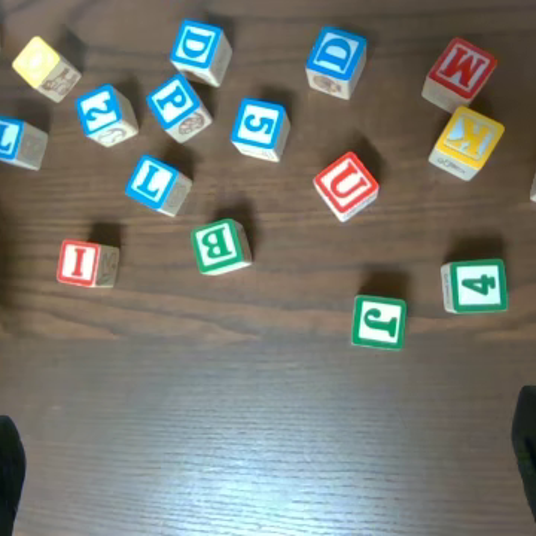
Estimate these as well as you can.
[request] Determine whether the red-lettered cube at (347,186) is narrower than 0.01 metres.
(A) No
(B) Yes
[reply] A
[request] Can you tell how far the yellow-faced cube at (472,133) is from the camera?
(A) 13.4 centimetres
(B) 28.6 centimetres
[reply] B
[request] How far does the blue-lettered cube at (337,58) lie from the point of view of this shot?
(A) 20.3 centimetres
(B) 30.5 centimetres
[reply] B
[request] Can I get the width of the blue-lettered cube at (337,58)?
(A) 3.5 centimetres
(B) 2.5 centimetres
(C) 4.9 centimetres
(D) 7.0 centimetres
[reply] A
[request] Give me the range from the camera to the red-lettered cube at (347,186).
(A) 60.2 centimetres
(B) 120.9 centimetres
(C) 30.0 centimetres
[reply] C
